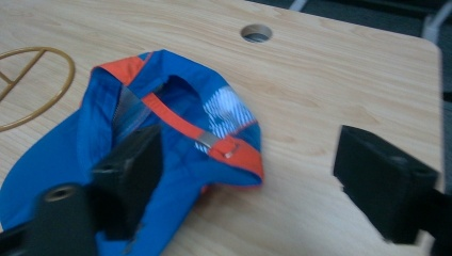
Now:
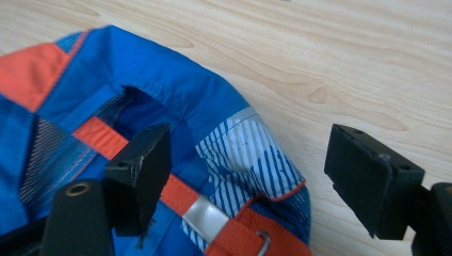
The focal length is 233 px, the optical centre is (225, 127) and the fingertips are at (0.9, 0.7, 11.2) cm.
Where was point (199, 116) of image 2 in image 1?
[206, 90]
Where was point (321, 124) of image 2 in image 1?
[272, 104]
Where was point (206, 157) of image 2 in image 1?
[208, 112]
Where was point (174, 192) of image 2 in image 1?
[191, 129]
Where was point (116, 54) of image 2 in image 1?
[166, 63]
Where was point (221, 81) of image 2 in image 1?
[217, 74]
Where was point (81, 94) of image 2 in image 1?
[147, 80]
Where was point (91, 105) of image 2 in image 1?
[151, 86]
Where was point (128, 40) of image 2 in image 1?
[171, 56]
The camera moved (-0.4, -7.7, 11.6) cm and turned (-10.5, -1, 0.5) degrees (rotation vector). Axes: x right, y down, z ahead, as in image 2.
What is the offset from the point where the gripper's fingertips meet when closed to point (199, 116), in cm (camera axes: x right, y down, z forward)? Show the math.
Same point in image 1: (206, 90)
Lens distortion: small
With the camera's turn undone = (206, 90) rotated by (10.5, 1, -0.5) degrees = (209, 45)
Shift in y = 45 - 116 = -71 px
Pixels from centre = 45 - 127 = -82 px
Depth = (focal length * move down - pixels from centre * move ahead) / shift = (233 * (-7.7) - (-82) * 11.6) / (-71) = (-1794.1 - (-951.2)) / (-71) = -842.9 / (-71) = 11.9 cm
Right of the camera = (x - centre x) * depth / focal length = (199 - 225) * 11.9 / 233 = -1.3 cm
Down from the camera = (y - centre y) * depth / focal length = (116 - 127) * 11.9 / 233 = -0.6 cm
Offset = (right, down, depth) - fingertips = (-1.3, -0.6, 11.9) - (0.9, 0.7, 11.2) = (-2.2, -1.3, 0.7) cm
Is that point where the fingertips would close? maybe
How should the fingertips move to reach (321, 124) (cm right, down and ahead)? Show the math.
Same point in image 1: (272, 104)
Lens distortion: small
With the camera's turn undone = (272, 104) rotated by (10.5, 1, -0.5) degrees = (278, 59)
Shift in y = 59 - 124 = -65 px
Pixels from centre = 59 - 127 = -68 px
Depth = (focal length * move down - pixels from centre * move ahead) / shift = (233 * (-7.7) - (-68) * 11.6) / (-65) = (-1794.1 - (-788.8)) / (-65) = -1005.3 / (-65) = 15.5 cm
Right of the camera = (x - centre x) * depth / focal length = (321 - 225) * 15.5 / 233 = 6.4 cm
Down from the camera = (y - centre y) * depth / focal length = (124 - 127) * 15.5 / 233 = -0.2 cm
Offset = (right, down, depth) - fingertips = (6.4, -0.2, 15.5) - (0.9, 0.7, 11.2) = (5.5, -0.9, 4.3) cm
Is that point where the fingertips would close? no
